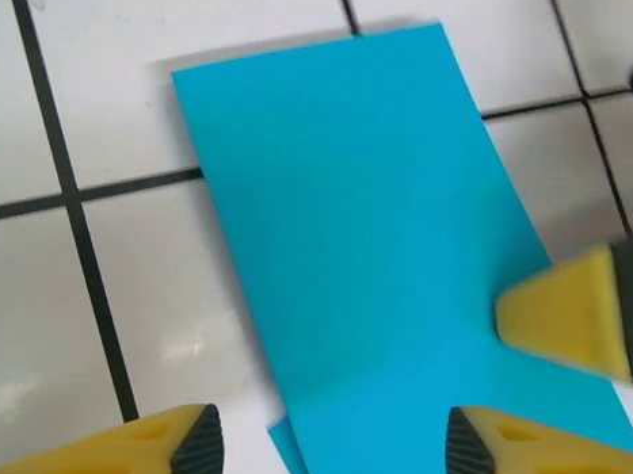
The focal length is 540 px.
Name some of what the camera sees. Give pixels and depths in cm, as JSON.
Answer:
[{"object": "paper", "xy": [357, 245], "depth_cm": 16.4}]

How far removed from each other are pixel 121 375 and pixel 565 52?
21.0cm

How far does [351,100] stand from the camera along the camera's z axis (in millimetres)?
174

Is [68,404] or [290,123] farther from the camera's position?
[290,123]

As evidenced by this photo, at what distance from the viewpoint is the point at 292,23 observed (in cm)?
17.5

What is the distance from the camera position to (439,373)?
6.49 inches

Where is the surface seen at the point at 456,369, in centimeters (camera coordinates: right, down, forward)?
(4.3, 4.1, 16.6)

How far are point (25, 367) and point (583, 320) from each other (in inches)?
5.69

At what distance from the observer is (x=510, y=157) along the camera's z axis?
0.659 ft

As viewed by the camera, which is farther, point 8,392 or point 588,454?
point 8,392

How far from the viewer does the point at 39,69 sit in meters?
0.14

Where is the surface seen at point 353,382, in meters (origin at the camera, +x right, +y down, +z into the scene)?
(0.011, 0.043, 0.159)

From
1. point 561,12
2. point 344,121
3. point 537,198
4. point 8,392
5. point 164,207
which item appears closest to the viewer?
point 8,392

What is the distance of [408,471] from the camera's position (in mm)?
161

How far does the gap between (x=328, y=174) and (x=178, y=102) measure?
0.162ft

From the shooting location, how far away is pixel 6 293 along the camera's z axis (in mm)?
134

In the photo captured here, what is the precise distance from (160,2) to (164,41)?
13mm

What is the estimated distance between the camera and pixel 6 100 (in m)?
0.14
